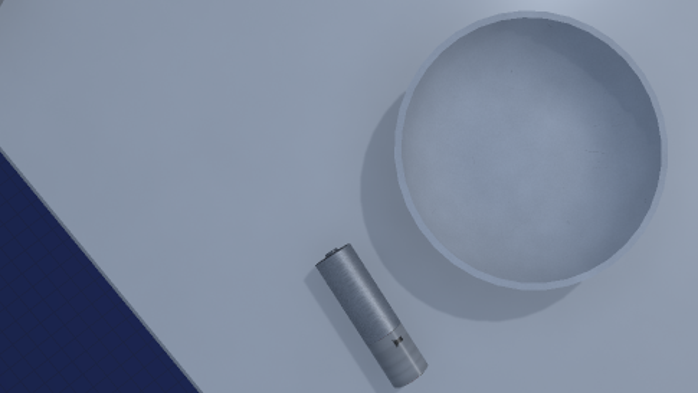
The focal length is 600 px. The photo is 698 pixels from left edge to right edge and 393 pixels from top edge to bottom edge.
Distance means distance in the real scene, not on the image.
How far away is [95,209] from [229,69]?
0.284 feet

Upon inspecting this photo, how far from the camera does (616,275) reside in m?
0.278

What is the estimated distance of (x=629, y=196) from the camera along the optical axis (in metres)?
0.262

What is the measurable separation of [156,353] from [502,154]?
0.800 m

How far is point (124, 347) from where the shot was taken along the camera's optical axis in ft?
3.069

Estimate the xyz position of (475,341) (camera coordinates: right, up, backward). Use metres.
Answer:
(0.059, -0.068, -0.274)

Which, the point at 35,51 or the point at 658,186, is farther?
the point at 35,51

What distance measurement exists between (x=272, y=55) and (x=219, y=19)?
29 mm

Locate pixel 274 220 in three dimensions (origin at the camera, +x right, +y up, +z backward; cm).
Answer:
(-3.4, -1.1, -27.6)

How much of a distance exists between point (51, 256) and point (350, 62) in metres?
0.816

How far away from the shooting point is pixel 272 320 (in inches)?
10.75

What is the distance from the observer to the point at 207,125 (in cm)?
27.8

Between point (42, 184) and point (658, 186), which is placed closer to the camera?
point (658, 186)

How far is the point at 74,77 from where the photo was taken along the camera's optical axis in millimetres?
278

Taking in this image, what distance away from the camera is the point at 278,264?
0.275m

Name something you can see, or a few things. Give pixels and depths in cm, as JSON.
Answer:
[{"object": "bowl", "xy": [531, 150], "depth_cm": 27.6}, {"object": "battery", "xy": [372, 315], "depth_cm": 25.6}]

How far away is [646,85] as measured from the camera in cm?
25.4
